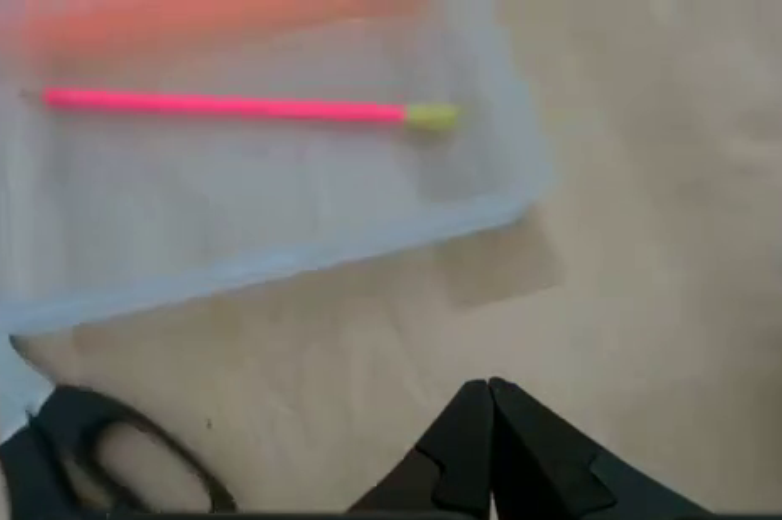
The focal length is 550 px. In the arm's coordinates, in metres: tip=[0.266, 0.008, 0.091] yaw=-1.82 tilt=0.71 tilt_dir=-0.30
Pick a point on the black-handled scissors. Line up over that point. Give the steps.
Black-handled scissors: pixel (53, 419)
Where the gripper would land: (451, 445)
Gap right in the picture ≈ -0.140 m
Gap up in the picture ≈ 0.008 m
Picture right, in the arm's axes = (cos(yaw), sin(yaw)) = (cos(-1.82), sin(-1.82)) = (-0.247, -0.969)
Picture up, in the arm's axes = (-sin(yaw), cos(yaw)) = (0.969, -0.247)
Move = gap right * picture right + gap up * picture up = -0.140 * (-0.247, -0.969) + 0.008 * (0.969, -0.247) = (0.042, 0.134) m
New position = tip + move = (0.266, 0.008) + (0.042, 0.134) = (0.308, 0.142) m
Length of the move = sqrt(0.042^2 + 0.134^2) = 0.140 m
Lined up to begin with (within 0.02 m)? 0.140 >= 0.02, so no
